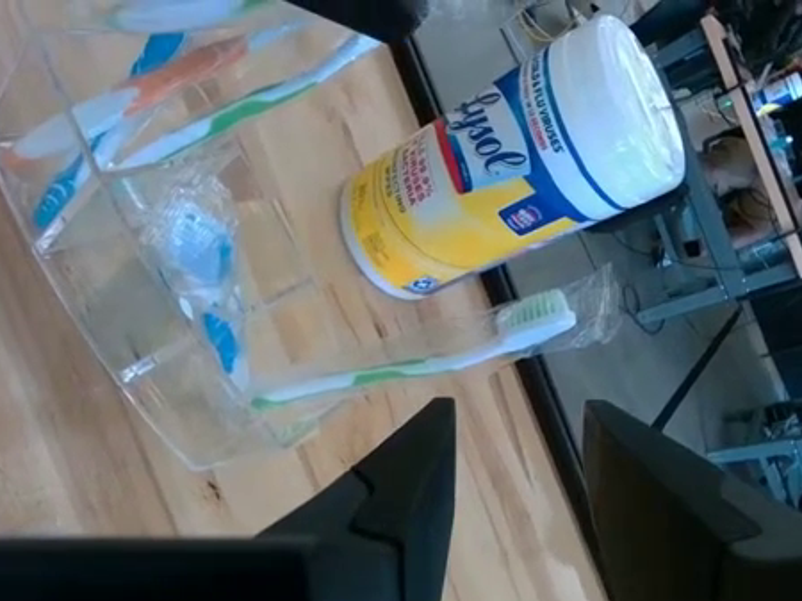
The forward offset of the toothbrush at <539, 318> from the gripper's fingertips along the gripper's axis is 9.7cm.
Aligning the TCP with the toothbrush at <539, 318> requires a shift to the right.
